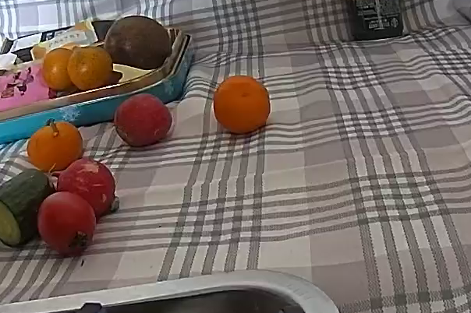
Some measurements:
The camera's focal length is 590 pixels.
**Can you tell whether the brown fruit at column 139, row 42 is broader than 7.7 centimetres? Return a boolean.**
False

